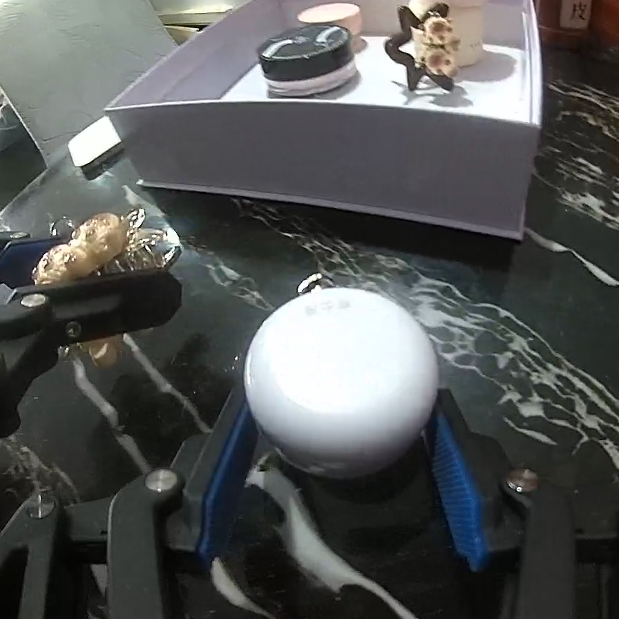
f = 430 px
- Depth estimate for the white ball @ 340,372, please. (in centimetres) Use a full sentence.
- Looking through the camera, the white ball @ 340,372 is about 9.8 centimetres away.
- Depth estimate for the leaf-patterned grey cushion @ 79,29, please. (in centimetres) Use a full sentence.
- Looking through the camera, the leaf-patterned grey cushion @ 79,29 is about 65.4 centimetres away.
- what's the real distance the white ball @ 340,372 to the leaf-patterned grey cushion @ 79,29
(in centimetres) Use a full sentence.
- Between the white ball @ 340,372 and the leaf-patterned grey cushion @ 79,29, the distance is 96.8 centimetres.
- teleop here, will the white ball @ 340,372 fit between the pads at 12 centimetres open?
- yes
